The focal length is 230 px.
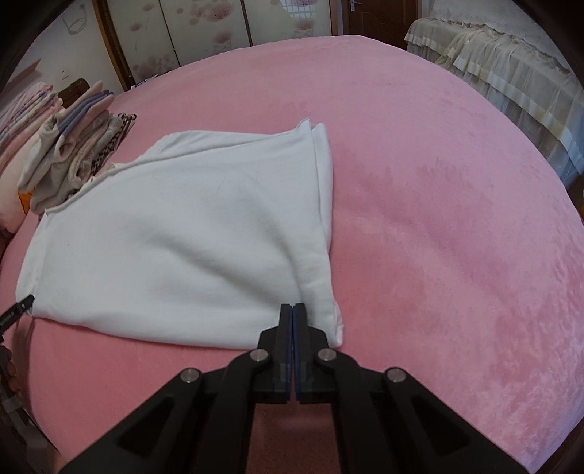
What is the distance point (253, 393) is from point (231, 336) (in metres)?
0.065

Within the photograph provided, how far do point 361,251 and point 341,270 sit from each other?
0.058ft

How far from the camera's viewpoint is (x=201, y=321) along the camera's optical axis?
13.0 centimetres

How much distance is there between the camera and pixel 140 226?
160mm

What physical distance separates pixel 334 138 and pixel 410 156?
0.073 m

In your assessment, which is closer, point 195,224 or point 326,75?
point 195,224

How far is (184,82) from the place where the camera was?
0.497 m

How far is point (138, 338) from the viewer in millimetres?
126

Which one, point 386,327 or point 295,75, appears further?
point 295,75

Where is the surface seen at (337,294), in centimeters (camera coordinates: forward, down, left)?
(11.8, 2.3, -2.4)

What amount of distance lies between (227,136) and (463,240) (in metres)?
0.232

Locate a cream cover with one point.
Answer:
(511, 80)

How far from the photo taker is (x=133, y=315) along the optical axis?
0.130 meters

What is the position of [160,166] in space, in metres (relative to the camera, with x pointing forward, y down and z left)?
(0.191, -0.090, 0.138)

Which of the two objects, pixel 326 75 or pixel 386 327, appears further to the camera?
pixel 326 75

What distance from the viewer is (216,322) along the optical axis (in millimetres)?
130

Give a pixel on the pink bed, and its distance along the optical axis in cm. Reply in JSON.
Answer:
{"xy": [456, 189], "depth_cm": 14.3}

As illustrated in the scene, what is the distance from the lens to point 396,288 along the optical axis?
4.51 inches

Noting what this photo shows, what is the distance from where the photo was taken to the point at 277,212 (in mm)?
148

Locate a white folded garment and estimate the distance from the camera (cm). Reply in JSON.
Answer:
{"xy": [175, 233], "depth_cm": 15.1}
